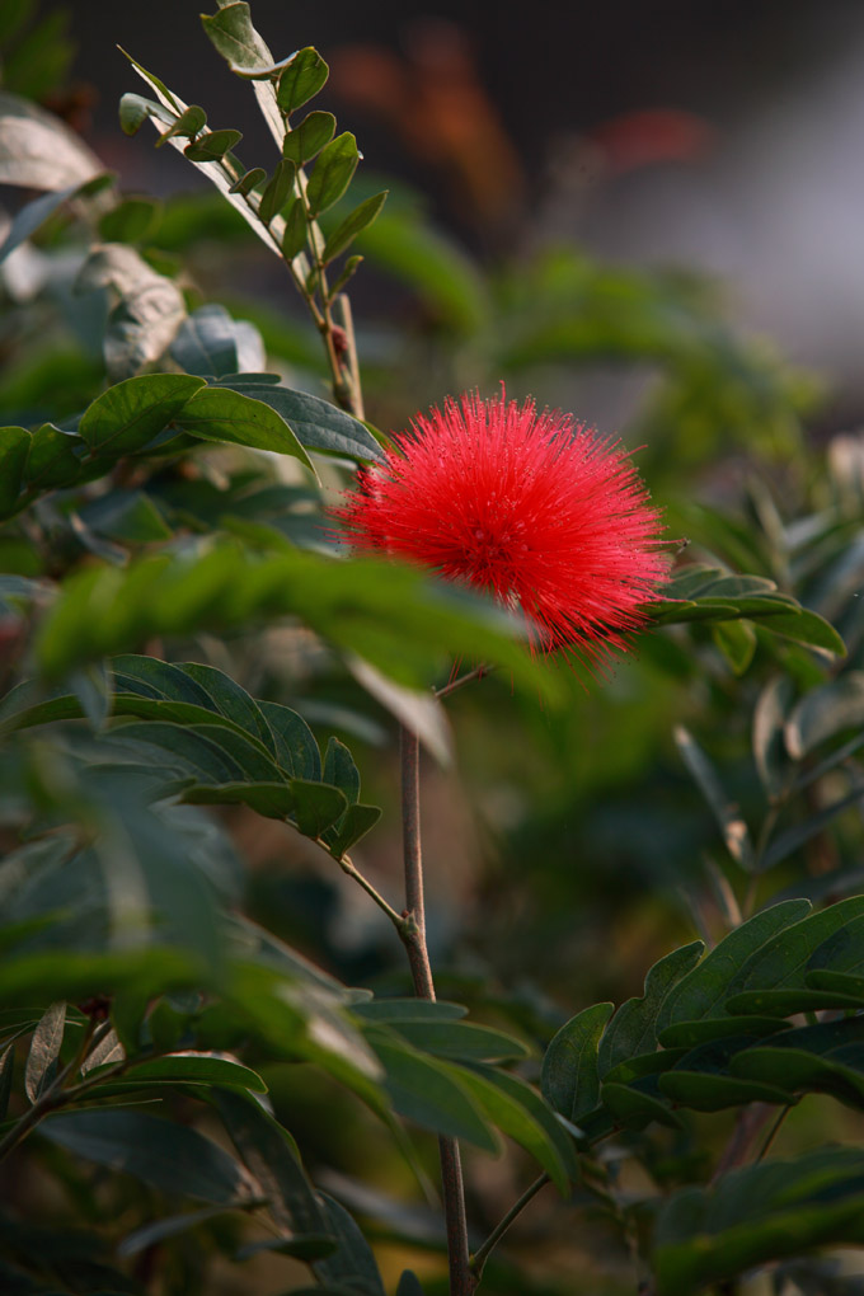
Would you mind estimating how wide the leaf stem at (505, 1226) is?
0.002 meters
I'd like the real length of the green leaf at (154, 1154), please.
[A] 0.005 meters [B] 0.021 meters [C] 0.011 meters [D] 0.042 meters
D
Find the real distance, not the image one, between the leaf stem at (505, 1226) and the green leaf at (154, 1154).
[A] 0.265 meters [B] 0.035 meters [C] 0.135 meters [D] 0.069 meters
D
